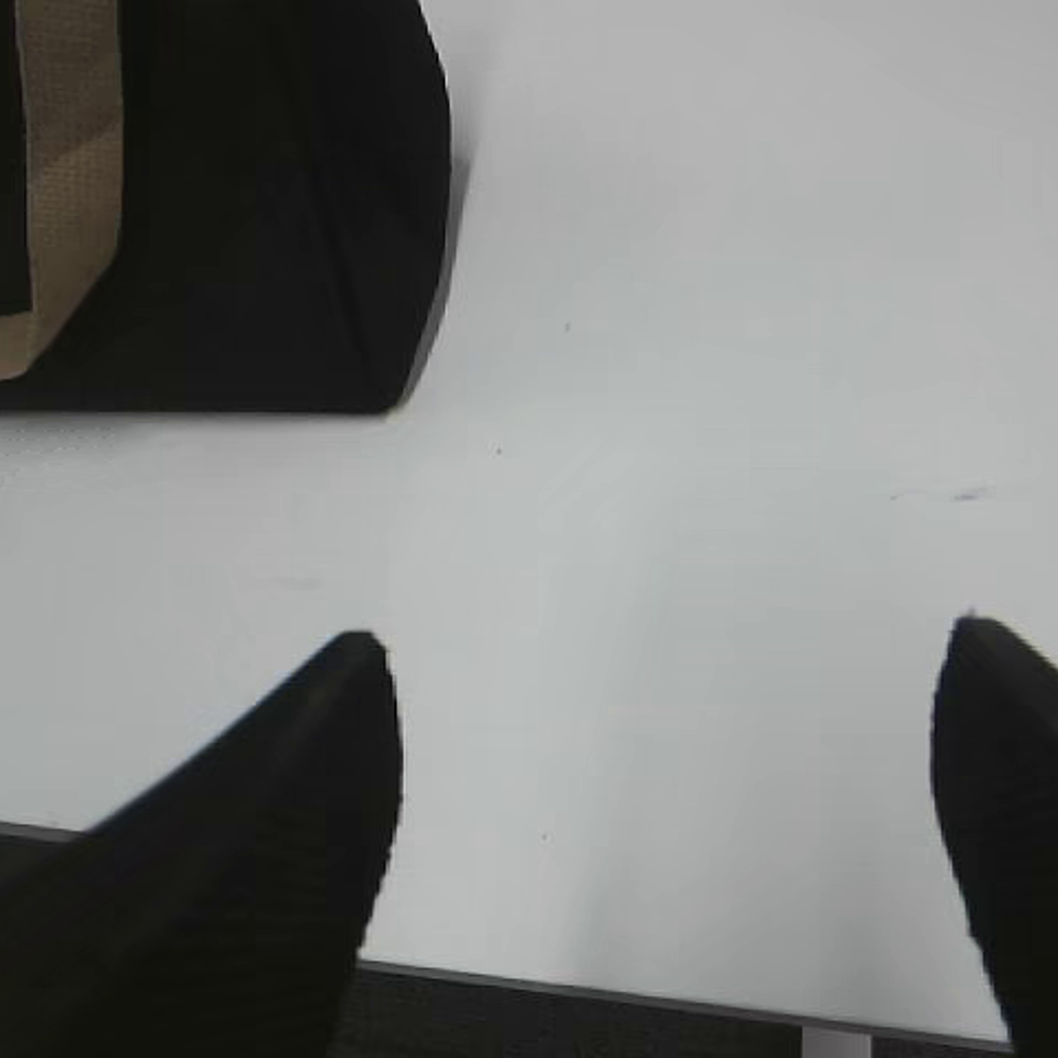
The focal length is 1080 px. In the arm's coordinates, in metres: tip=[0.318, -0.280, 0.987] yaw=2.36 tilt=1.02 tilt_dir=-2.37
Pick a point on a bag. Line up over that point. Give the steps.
Bag: at (210, 192)
Going straight down, the gripper lands at: (642, 1019)
Error right in the picture ≈ -0.139 m
Error up in the picture ≈ 0.231 m
Picture right, in the arm's axes = (cos(yaw), sin(yaw)) = (cos(2.36), sin(2.36)) = (-0.710, 0.704)
Picture up, in the arm's axes = (-sin(yaw), cos(yaw)) = (-0.704, -0.710)
Move = error right × picture right + error up × picture up = -0.139 × (-0.710, 0.704) + 0.231 × (-0.704, -0.710) = (-0.064, -0.262) m
Target = tip + move = (0.318, -0.280) + (-0.064, -0.262) = (0.254, -0.542) m
Length of the move = √((-0.064)² + (-0.262)²) = 0.270 m
Already lined up (within 0.02 m)? 0.270 ≥ 0.02, so no
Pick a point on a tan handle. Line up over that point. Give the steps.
Tan handle: at (69, 38)
Going straight down, the gripper lands at: (642, 1019)
Error right in the picture ≈ -0.165 m
Error up in the picture ≈ 0.237 m
Picture right, in the arm's axes = (cos(yaw), sin(yaw)) = (cos(2.36), sin(2.36)) = (-0.710, 0.704)
Picture up, in the arm's axes = (-sin(yaw), cos(yaw)) = (-0.704, -0.710)
Move = error right × picture right + error up × picture up = -0.165 × (-0.710, 0.704) + 0.237 × (-0.704, -0.710) = (-0.050, -0.284) m
Target = tip + move = (0.318, -0.280) + (-0.050, -0.284) = (0.268, -0.564) m
Length of the move = √((-0.050)² + (-0.284)²) = 0.288 m
Already lined up (within 0.02 m)? 0.288 ≥ 0.02, so no
